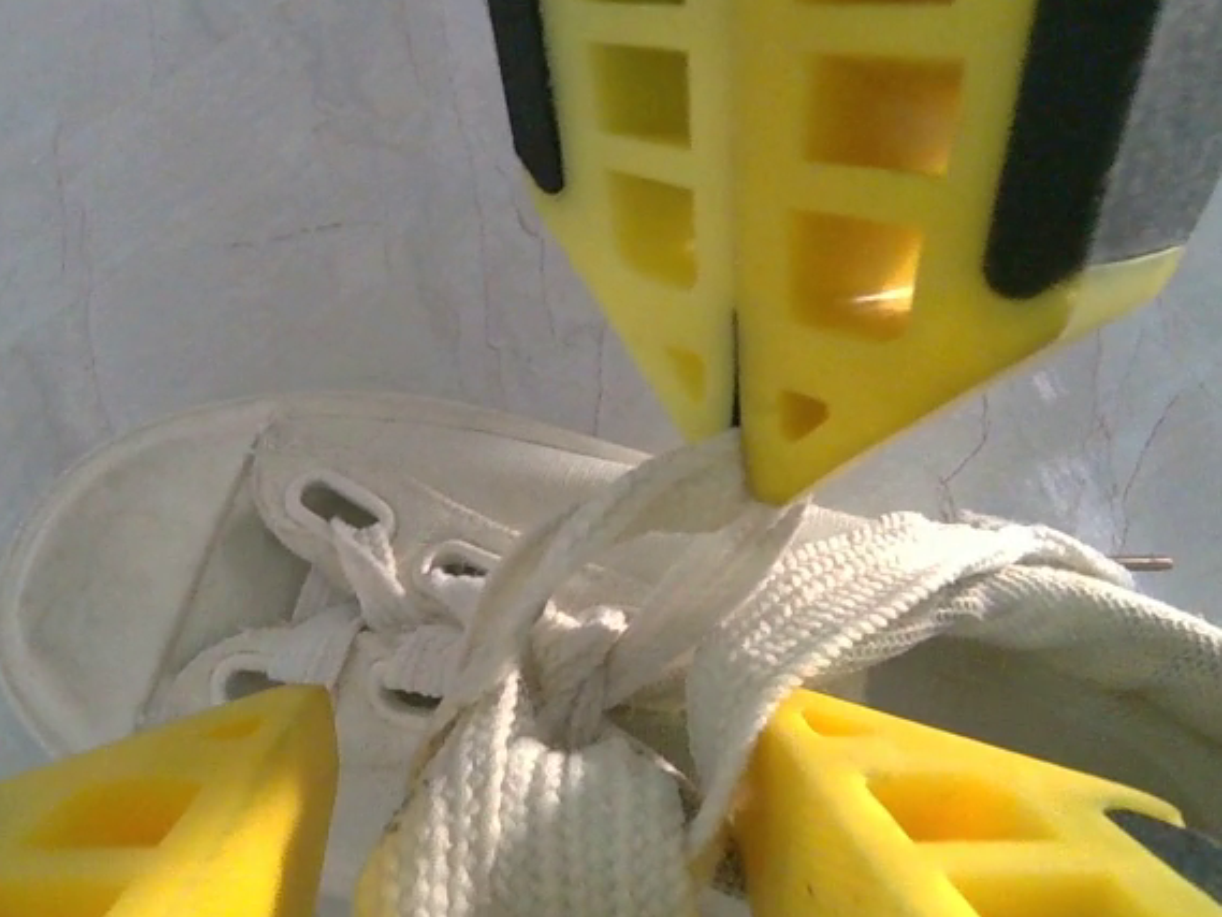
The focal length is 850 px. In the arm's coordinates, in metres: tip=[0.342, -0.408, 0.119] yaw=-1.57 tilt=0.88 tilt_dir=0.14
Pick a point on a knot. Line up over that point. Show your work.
Knot: at (589, 658)
Spot straight below the gripper: (529, 732)
Offset right in the picture: about 0.007 m
Offset up in the picture: about 0.008 m
Picture right, in the arm's axes = (cos(yaw), sin(yaw)) = (cos(-1.57), sin(-1.57)) = (0.001, -1.000)
Picture up, in the arm's axes = (-sin(yaw), cos(yaw)) = (1.000, 0.001)
Move = offset right * picture right + offset up * picture up = 0.007 * (0.001, -1.000) + 0.008 * (1.000, 0.001) = (0.008, -0.007) m
Goal = tip + move = (0.342, -0.408) + (0.008, -0.007) = (0.350, -0.415) m
Length of the move = sqrt(0.008^2 + (-0.007)^2) = 0.011 m
Lined up before the move (within 0.02 m)? 0.011 < 0.02, so yes
